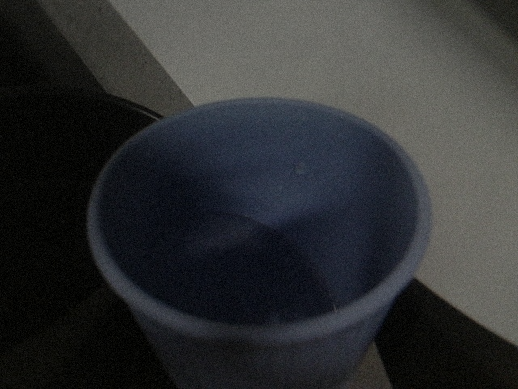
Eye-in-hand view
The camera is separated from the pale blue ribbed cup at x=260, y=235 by 145 millimetres.
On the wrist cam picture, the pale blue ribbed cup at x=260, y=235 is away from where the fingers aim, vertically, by 3 millimetres up.
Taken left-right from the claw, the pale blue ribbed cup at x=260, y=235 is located 1 millimetre to the left.
